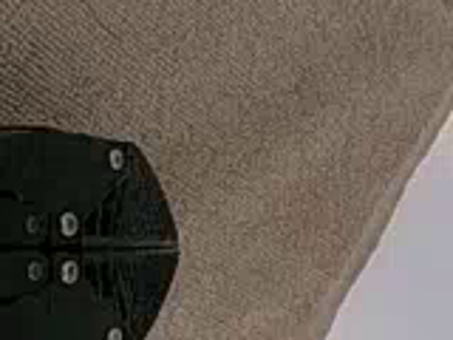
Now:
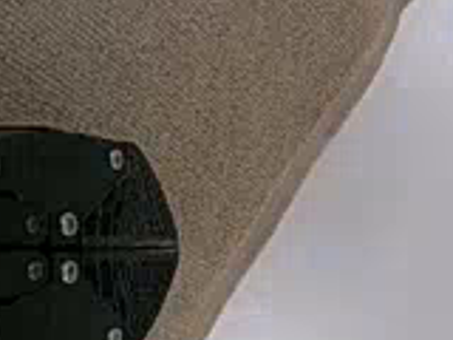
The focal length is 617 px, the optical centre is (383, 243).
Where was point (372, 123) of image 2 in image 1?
out of view
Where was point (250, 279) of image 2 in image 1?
[356, 290]
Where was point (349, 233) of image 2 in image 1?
[436, 248]
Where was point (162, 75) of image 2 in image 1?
[297, 108]
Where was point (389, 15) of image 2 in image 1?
out of view
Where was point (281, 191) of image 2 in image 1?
[387, 210]
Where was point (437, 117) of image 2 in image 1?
out of view
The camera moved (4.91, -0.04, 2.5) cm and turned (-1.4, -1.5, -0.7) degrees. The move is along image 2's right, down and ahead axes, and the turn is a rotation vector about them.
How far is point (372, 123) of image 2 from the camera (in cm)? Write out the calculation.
Same point in image 1: out of view, so can't triangulate
Depth ≈ 27.5 cm
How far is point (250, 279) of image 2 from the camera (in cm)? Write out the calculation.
Same point in image 1: (356, 290)
Lens distortion: small
Corrected for the turn = (356, 290) rotated by (1.4, 1.5, 0.7) degrees = (372, 275)
Parallax in x = 372 - 250 = 122 px
Pixels from centre = 372 - 383 = -11 px
Depth = (focal length · move right - pixels from centre · move ahead) / parallax = (617 · 4.91 - (-11) · 2.5) / 122 = (3029.47 - (-27.5)) / 122 = 3056.97 / 122 = 25.1 cm
